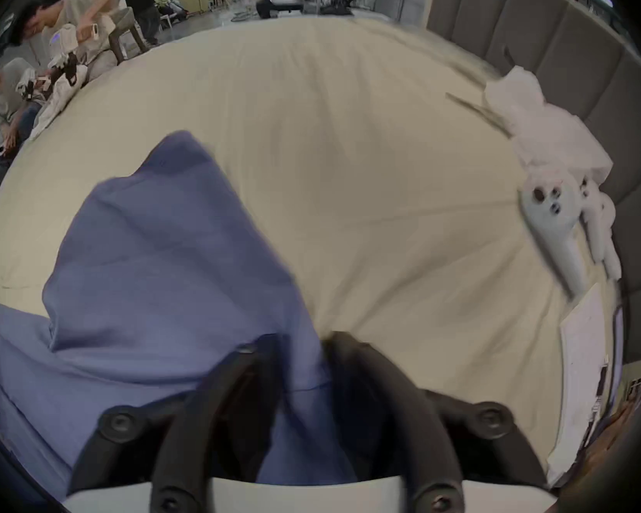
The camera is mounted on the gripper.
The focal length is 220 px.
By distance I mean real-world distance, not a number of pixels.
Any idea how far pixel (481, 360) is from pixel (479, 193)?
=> Around 4.4 in.
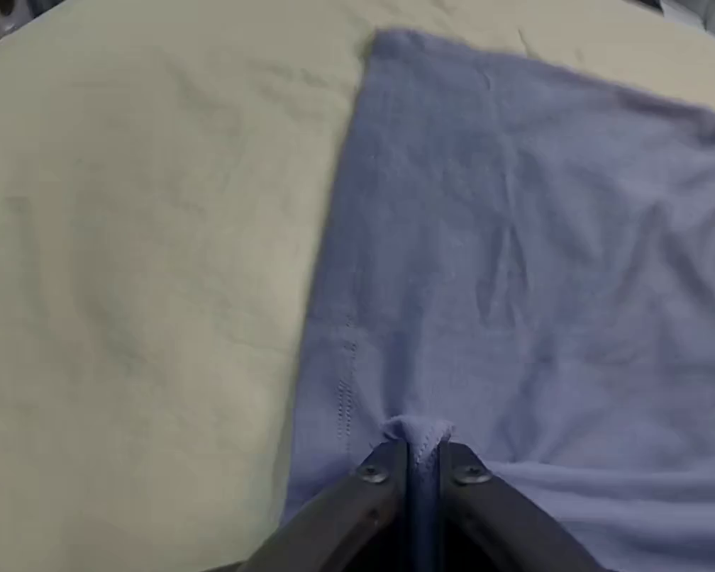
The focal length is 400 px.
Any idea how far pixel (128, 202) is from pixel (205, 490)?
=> Around 6.8 in.
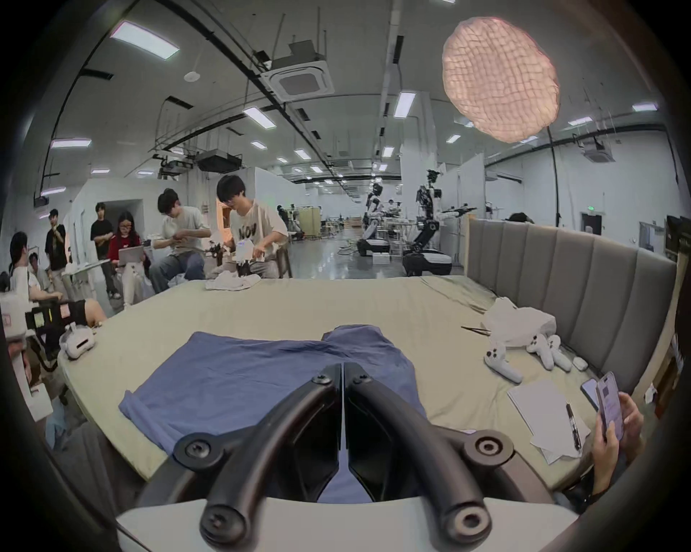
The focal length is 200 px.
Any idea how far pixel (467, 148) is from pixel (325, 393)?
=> Around 349.6 in.
